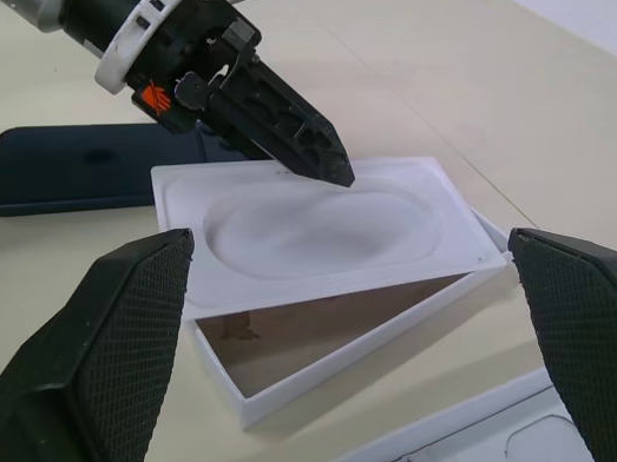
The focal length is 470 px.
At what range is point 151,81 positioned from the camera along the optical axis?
192mm

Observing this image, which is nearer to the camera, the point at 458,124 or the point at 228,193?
the point at 228,193

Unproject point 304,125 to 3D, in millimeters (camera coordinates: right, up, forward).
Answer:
(-2, 47, 206)

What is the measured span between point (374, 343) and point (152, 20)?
0.16 meters

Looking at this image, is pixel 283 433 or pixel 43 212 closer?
pixel 283 433

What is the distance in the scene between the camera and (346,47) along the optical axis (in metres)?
0.46

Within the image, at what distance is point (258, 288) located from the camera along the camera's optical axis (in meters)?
0.19

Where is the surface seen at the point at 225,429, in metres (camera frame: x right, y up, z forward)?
(-0.031, -0.074, 0.176)

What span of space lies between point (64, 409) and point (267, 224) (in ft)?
0.52

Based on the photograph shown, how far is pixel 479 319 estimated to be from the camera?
22.4 cm

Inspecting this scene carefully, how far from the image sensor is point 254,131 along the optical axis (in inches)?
8.09

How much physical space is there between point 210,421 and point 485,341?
0.13 m

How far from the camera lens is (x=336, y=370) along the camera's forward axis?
0.20m

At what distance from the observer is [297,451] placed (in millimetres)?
173

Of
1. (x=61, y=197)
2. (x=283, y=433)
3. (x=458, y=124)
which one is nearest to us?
(x=283, y=433)

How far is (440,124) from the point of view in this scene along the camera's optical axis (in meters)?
0.37

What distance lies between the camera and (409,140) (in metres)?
0.35

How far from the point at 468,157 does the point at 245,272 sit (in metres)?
0.22

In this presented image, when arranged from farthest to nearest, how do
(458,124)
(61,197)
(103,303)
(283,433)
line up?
(458,124), (61,197), (283,433), (103,303)

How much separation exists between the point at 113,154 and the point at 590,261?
0.852ft

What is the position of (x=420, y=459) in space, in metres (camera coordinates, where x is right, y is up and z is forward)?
(0.041, -0.084, 0.173)

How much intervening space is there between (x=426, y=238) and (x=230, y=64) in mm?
121

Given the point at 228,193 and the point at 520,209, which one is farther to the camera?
the point at 520,209
